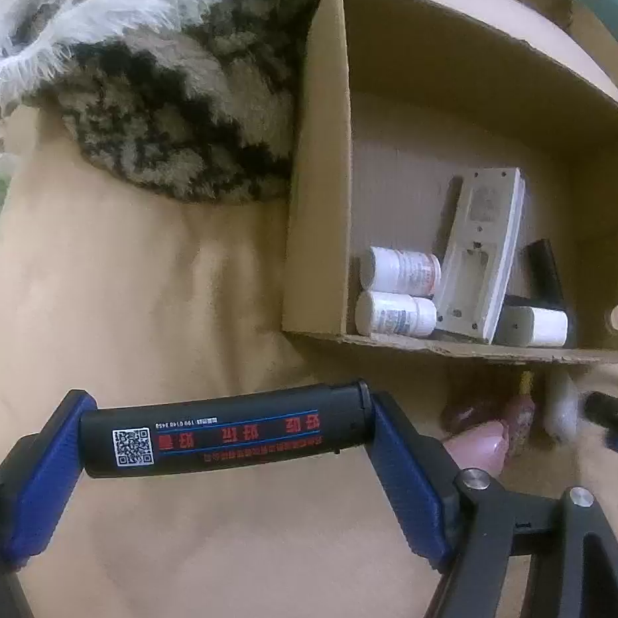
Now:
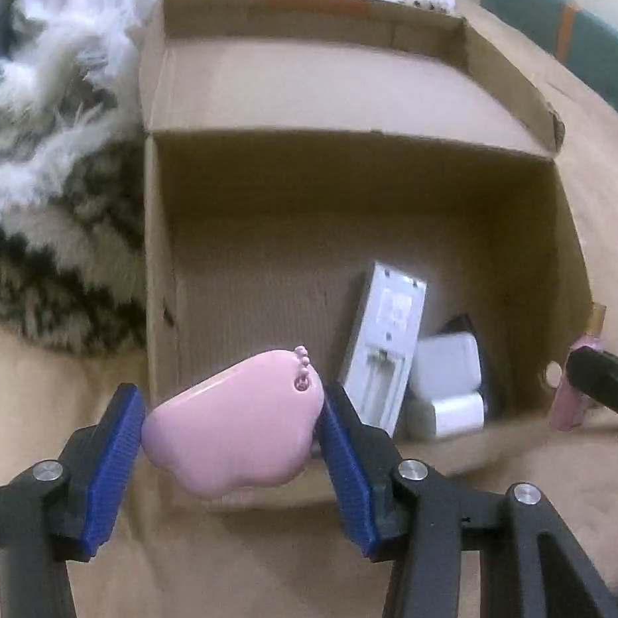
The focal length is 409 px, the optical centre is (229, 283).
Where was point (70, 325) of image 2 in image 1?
[179, 163]
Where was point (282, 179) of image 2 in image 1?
[428, 62]
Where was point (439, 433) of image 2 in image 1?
[533, 340]
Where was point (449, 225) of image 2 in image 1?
[541, 159]
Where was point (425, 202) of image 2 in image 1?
[529, 129]
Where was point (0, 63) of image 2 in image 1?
out of view
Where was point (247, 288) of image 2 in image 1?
[371, 160]
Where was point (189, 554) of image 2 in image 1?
hidden
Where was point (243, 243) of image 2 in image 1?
[370, 119]
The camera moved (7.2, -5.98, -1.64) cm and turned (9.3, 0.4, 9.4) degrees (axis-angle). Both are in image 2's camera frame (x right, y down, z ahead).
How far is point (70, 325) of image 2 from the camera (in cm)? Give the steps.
Match in image 1: (179, 163)
Lens distortion: too large to triangulate
Depth ≈ 28.3 cm
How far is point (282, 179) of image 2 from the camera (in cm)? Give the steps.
Match in image 1: (428, 62)
Lens distortion: too large to triangulate
Depth ≈ 25.4 cm
